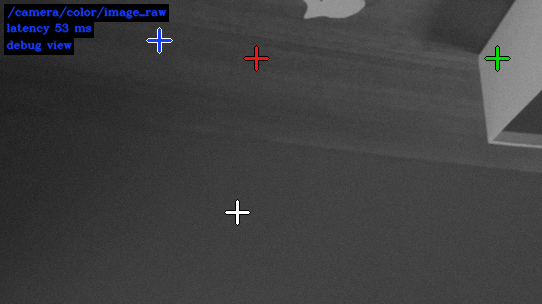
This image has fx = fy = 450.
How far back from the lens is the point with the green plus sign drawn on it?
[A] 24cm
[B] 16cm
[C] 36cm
C
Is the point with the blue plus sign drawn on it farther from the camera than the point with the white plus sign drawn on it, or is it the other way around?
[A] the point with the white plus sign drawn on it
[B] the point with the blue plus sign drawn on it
A
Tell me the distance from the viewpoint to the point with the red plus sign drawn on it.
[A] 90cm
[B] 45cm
B
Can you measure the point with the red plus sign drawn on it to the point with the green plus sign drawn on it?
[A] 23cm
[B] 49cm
A
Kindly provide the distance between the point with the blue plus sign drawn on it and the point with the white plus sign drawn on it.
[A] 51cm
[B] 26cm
B
